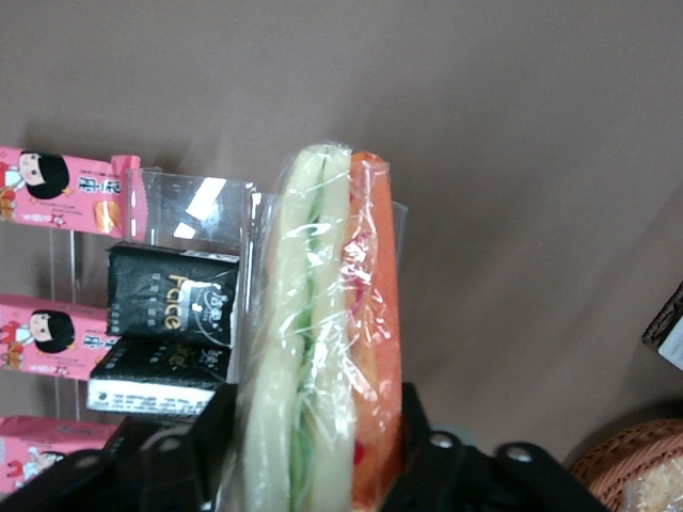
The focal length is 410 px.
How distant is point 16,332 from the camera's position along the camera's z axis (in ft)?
0.927

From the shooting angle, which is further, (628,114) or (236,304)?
(628,114)

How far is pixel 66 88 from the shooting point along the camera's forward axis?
315mm

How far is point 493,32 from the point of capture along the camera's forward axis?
1.075ft

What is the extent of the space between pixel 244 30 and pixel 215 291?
0.695 ft

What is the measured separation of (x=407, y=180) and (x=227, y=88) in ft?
0.533

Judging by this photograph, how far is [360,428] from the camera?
4.69 inches

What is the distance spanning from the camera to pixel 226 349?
241 millimetres

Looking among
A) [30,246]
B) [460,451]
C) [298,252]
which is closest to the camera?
[460,451]

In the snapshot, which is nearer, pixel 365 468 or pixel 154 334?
pixel 365 468

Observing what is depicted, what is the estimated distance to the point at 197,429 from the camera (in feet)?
0.374

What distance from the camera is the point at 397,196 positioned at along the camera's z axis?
350 millimetres

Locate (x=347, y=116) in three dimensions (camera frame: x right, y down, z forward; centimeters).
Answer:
(0.1, -11.4, 33.4)

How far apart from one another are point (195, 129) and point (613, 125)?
13.79 inches

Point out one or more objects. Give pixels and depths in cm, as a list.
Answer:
- pink snack packs [54, 191]: 26.6 cm
- black cartons [170, 294]: 22.9 cm
- sandwich [326, 341]: 12.5 cm

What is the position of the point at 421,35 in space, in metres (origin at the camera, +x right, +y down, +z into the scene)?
(0.059, -0.176, 0.325)

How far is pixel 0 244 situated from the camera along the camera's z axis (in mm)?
336

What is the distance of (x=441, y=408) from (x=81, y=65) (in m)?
0.424
